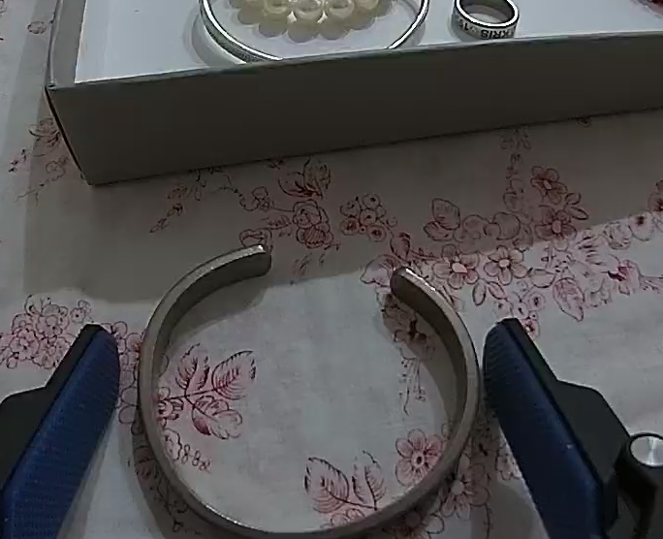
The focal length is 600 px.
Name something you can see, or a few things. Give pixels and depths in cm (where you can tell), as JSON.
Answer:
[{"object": "open grey metal cuff bangle", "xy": [306, 403]}, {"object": "grey cardboard tray", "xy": [458, 107], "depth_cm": 14.3}]

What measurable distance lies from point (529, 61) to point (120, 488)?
13.2 centimetres

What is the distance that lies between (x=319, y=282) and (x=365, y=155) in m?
0.038

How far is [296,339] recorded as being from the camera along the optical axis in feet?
0.419

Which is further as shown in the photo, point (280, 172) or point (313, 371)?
point (280, 172)

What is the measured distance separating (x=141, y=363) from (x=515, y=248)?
89 mm

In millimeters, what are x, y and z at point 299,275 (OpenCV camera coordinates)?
(-7, 1, 135)

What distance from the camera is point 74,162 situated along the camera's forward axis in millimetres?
149

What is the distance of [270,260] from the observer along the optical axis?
0.443ft

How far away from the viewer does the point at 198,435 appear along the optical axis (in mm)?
116

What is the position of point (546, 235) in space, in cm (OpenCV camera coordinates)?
(5.3, -0.7, 14.2)

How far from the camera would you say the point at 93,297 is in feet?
0.428

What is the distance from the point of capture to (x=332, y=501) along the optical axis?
0.111m

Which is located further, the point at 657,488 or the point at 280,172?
the point at 280,172

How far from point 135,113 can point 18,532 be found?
0.091 meters

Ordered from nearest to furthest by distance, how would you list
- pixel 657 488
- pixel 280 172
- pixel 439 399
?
pixel 657 488, pixel 439 399, pixel 280 172

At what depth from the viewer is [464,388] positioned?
0.390 feet

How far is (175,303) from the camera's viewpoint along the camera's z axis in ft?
0.410
